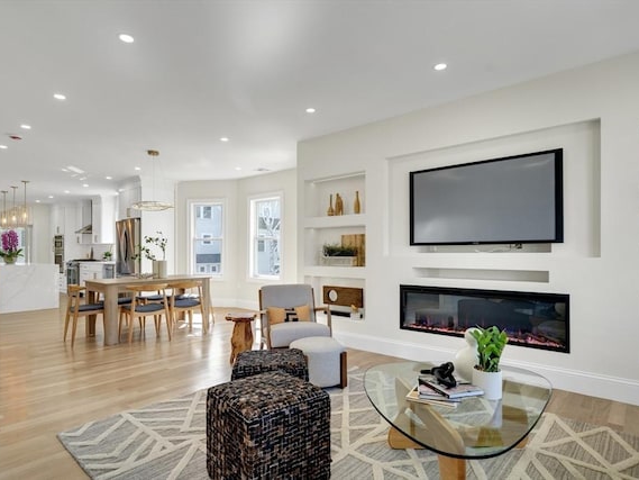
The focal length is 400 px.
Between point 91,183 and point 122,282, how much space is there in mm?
4443

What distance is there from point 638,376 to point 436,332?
1.66 metres

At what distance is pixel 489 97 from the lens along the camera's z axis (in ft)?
12.6

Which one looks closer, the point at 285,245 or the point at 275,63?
the point at 275,63

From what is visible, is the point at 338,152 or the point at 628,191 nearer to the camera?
the point at 628,191

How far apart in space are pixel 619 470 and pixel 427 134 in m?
3.19

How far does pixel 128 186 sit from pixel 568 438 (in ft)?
27.6

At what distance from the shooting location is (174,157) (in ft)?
20.9

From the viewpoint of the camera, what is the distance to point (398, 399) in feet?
7.17

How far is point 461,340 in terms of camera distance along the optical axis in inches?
159

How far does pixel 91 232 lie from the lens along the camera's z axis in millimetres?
10566

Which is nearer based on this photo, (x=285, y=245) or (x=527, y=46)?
(x=527, y=46)

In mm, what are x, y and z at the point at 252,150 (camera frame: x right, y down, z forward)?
(-1007, -1338, 5875)

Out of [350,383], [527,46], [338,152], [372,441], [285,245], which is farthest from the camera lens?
[285,245]

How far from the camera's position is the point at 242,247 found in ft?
26.9

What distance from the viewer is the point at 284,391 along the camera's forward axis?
209 centimetres

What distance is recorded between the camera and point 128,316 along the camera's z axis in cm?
594

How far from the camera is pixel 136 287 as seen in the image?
16.7 feet

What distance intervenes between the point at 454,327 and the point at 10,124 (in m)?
5.53

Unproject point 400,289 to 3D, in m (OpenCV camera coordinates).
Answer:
(0.90, 0.55, 4.43)

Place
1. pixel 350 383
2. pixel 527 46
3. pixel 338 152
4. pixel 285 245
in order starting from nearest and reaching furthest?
pixel 527 46 → pixel 350 383 → pixel 338 152 → pixel 285 245

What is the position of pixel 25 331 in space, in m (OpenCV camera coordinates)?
(-4.38, 1.35, 5.81)

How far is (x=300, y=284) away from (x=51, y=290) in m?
6.32
